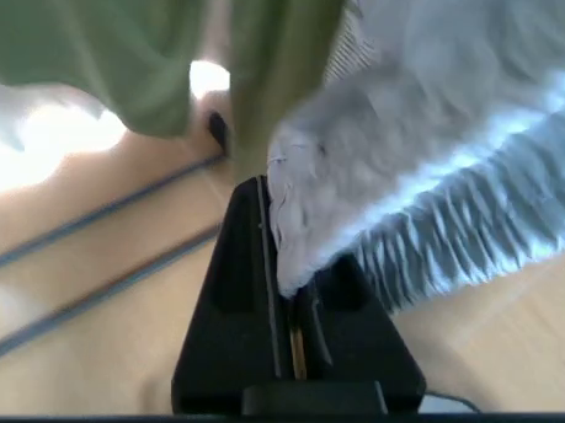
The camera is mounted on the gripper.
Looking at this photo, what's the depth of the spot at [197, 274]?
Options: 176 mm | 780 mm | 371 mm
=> 780 mm
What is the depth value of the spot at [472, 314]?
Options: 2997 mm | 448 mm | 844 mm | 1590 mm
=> 844 mm
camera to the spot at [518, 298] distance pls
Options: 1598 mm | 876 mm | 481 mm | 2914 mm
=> 876 mm
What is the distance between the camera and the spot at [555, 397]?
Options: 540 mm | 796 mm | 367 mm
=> 796 mm
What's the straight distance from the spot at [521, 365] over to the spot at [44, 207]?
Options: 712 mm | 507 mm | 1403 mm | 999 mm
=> 999 mm
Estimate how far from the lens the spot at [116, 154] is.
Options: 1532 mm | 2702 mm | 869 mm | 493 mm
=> 869 mm
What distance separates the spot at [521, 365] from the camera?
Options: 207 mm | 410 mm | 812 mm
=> 812 mm
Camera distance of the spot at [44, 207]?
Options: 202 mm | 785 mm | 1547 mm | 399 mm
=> 785 mm
